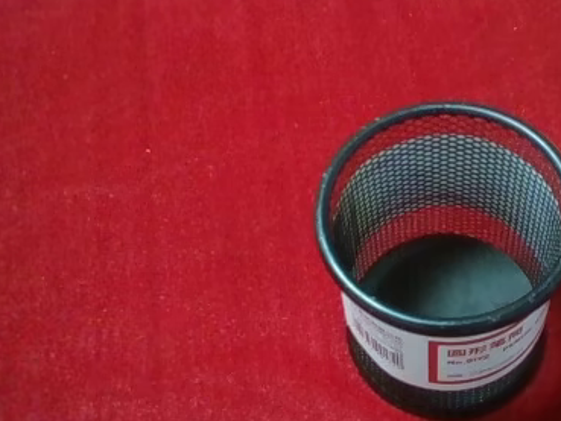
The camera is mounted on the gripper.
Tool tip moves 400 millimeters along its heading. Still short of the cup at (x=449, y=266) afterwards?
no
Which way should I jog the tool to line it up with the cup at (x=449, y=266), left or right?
right
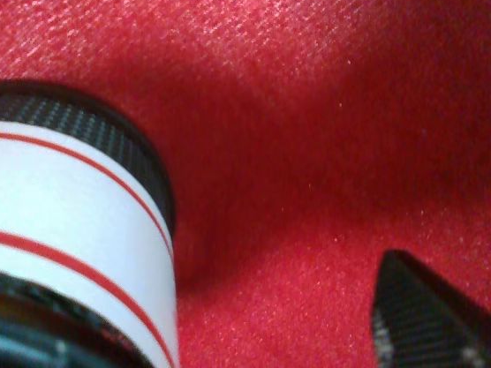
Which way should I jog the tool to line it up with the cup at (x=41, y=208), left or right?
left
